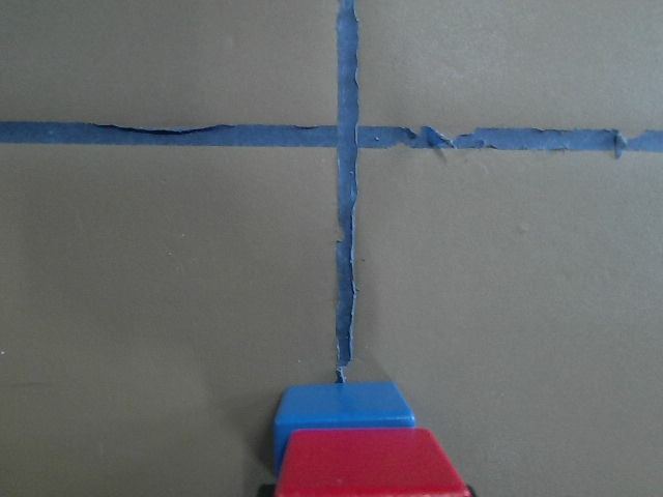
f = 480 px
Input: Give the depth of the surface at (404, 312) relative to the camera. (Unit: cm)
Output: 22.1 centimeters
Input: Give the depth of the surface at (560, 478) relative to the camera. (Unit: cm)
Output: 22.2 centimeters
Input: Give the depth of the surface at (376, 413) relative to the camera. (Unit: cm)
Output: 17.8 centimeters
